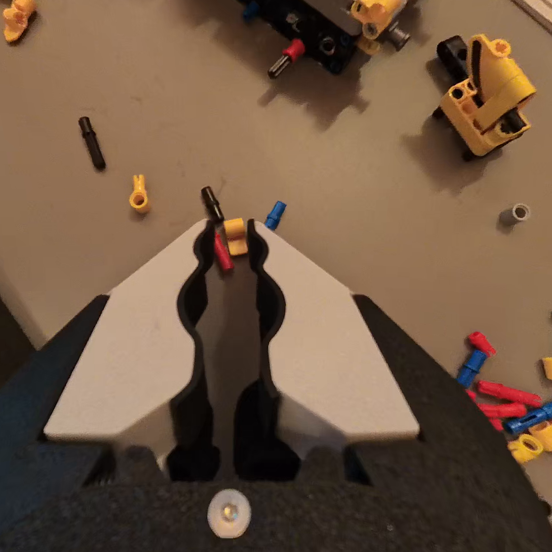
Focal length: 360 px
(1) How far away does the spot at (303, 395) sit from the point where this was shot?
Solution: 0.072 m.
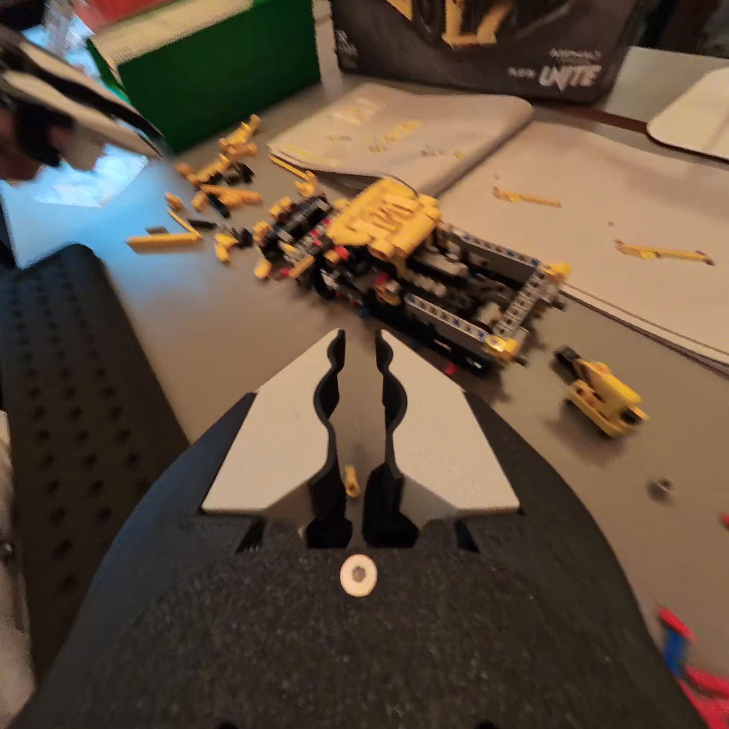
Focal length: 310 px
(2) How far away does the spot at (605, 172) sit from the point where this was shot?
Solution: 0.279 m.
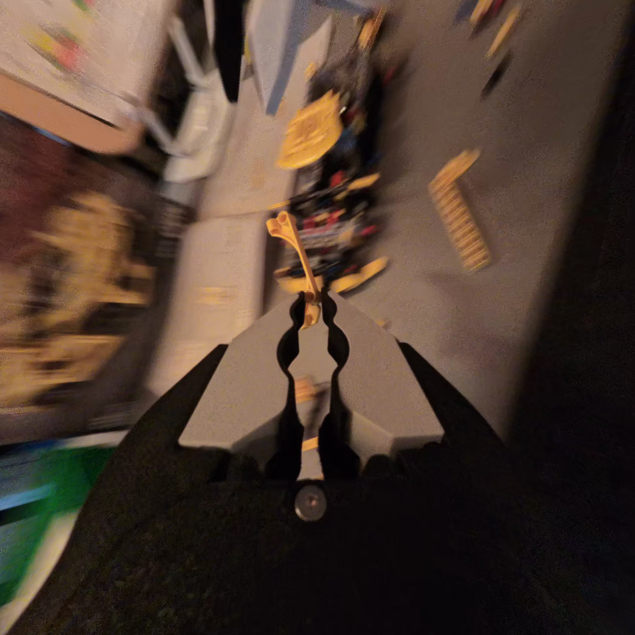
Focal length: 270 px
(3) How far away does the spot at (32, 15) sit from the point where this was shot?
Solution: 0.314 m.
